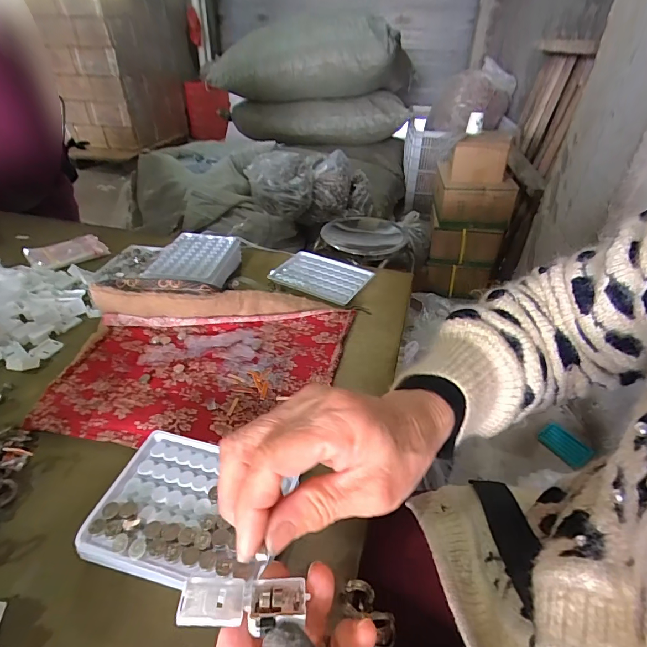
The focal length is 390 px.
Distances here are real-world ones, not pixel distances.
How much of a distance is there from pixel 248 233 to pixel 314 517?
1564 millimetres

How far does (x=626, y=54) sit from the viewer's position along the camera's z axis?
1.059 metres

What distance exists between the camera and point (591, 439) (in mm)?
522

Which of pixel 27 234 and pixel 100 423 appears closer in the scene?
pixel 100 423

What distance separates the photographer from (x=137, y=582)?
0.255 meters

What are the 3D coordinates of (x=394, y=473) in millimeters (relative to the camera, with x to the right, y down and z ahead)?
(35, 74, 193)

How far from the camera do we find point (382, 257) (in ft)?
3.971

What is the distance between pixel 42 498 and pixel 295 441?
0.260 metres

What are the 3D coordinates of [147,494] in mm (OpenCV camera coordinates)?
(-130, 126, 287)

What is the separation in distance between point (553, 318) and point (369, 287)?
27.1 cm

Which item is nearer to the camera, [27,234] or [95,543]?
[95,543]

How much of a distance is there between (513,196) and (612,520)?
163.3cm

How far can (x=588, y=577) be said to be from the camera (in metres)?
0.192

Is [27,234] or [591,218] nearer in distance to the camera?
[27,234]

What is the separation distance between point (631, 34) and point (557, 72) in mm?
1060

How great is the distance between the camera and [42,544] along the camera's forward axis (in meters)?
0.276

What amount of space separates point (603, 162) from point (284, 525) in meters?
1.227

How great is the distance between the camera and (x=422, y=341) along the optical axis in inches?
58.72

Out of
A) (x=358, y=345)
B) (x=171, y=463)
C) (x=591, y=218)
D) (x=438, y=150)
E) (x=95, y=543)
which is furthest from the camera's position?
(x=438, y=150)

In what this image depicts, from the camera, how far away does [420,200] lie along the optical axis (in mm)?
2553

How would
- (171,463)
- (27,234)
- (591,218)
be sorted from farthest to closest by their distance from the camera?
(591,218) → (27,234) → (171,463)

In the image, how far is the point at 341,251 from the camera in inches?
47.95

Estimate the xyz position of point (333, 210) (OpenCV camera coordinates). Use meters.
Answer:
(0.043, -0.480, 1.654)
